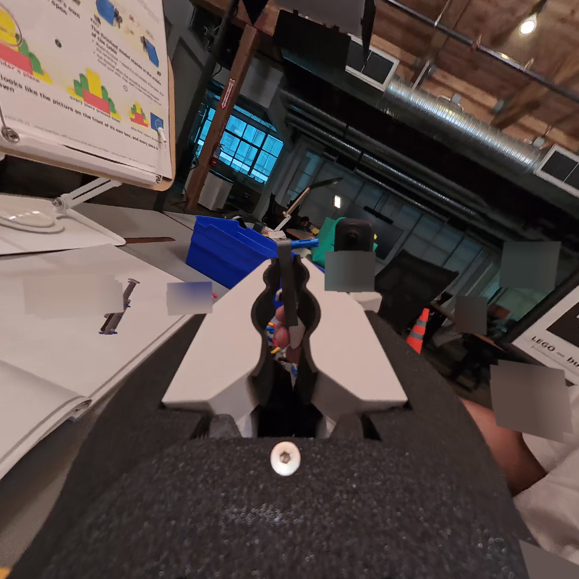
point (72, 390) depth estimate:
18cm.
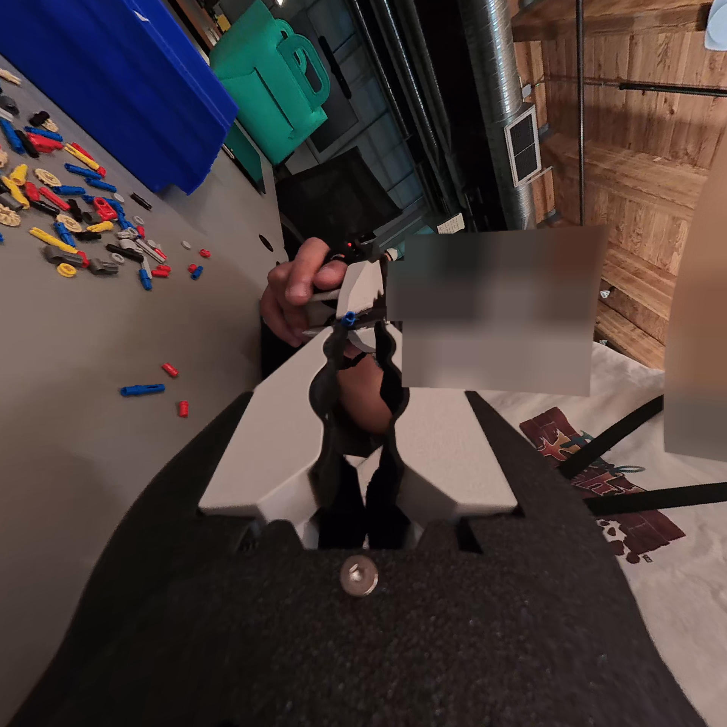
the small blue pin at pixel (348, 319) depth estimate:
15cm.
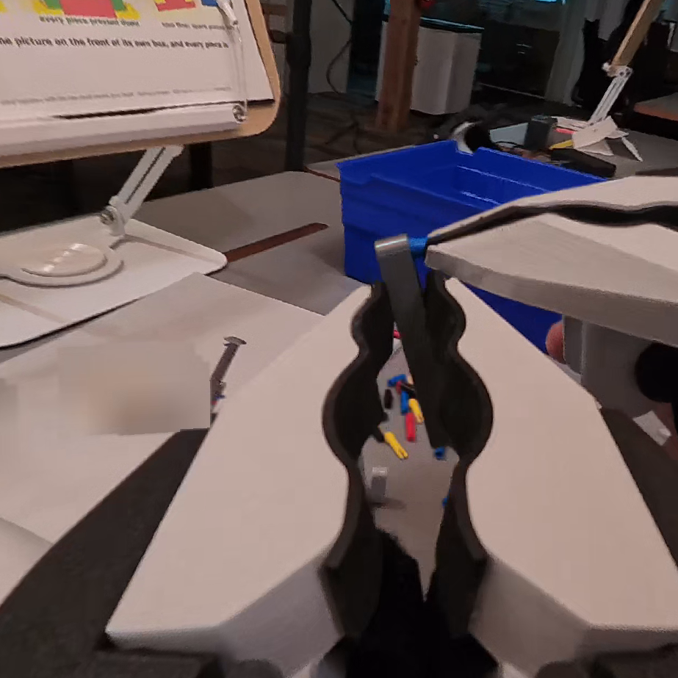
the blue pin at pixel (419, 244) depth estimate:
14cm.
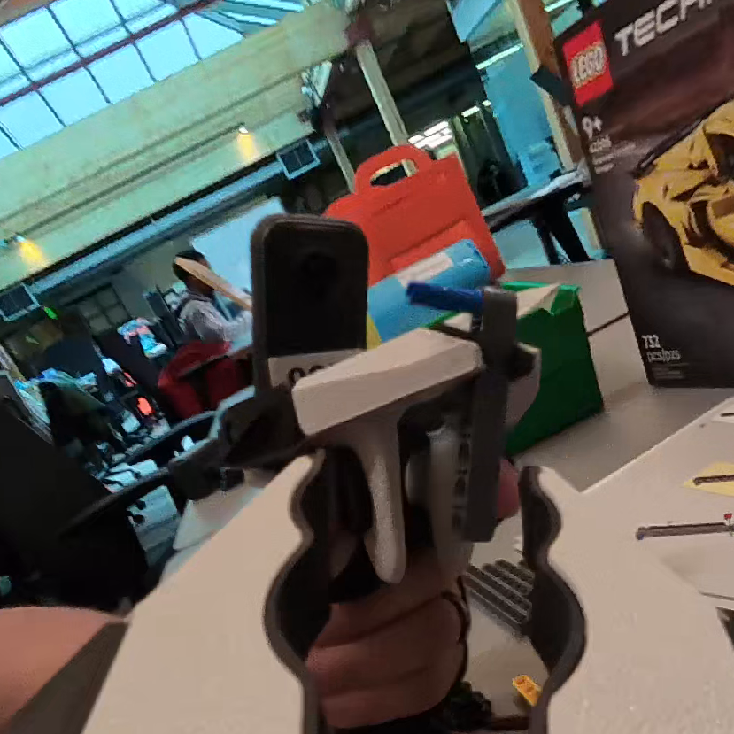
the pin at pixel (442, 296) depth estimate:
16cm.
